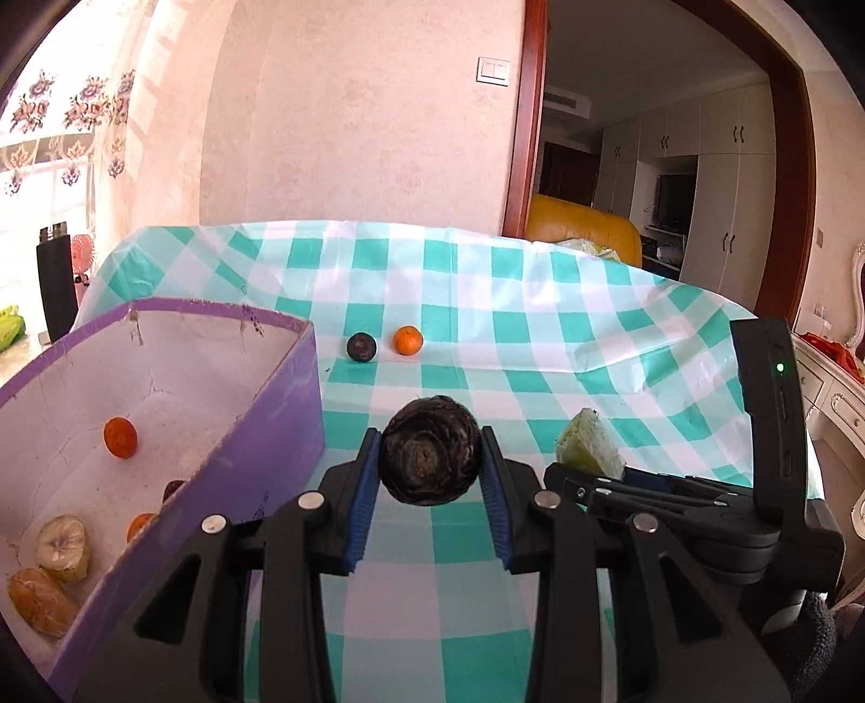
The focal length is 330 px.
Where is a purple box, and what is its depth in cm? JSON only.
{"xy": [281, 411], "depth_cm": 18.5}
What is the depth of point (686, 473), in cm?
27.8
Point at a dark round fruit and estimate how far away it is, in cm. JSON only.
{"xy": [431, 457], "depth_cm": 10.9}
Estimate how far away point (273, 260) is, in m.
0.501
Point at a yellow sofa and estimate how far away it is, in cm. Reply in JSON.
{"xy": [584, 225], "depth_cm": 137.7}
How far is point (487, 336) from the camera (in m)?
0.508
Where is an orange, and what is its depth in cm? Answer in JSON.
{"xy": [407, 339], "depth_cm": 45.7}
